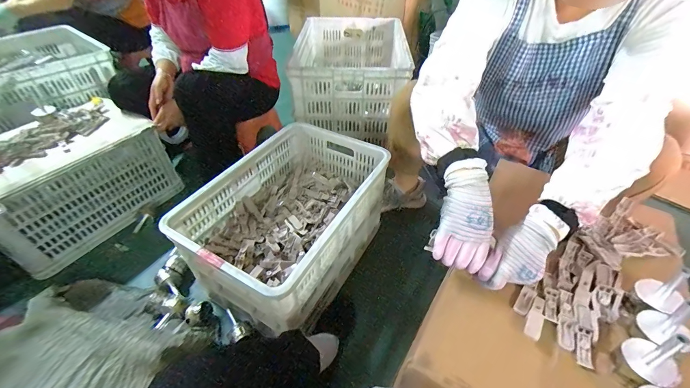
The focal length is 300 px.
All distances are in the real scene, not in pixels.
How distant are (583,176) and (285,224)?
27.38 inches

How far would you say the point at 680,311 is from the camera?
16.43 inches

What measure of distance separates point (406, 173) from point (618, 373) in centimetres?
75.6

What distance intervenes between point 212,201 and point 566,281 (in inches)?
32.09

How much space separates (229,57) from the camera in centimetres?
107.7

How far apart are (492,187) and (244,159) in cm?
67.5

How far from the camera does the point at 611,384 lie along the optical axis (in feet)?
1.38

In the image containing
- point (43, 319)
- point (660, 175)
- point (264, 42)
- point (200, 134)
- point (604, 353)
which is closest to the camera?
point (604, 353)

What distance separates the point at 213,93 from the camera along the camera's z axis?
3.873ft

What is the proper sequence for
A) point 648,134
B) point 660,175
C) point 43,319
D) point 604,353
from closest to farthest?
point 604,353 → point 648,134 → point 660,175 → point 43,319

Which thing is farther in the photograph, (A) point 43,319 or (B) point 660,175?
(A) point 43,319

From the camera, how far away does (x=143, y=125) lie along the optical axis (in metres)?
1.06

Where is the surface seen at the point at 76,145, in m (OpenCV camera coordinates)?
(-0.928, -0.169, 1.048)

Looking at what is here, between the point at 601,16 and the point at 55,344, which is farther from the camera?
the point at 55,344

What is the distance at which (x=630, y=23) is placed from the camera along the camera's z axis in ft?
1.76

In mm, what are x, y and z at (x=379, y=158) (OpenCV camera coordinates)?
(107, -110, 930)

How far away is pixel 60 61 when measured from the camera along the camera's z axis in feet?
4.30

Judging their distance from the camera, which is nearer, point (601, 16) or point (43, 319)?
point (601, 16)

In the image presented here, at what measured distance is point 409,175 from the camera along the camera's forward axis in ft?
3.57

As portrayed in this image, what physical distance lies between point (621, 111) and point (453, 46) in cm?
30.8

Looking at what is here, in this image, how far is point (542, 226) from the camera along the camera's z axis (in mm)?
505

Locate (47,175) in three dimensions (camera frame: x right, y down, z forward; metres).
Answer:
(-0.900, -0.057, 0.916)

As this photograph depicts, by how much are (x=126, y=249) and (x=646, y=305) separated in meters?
1.46
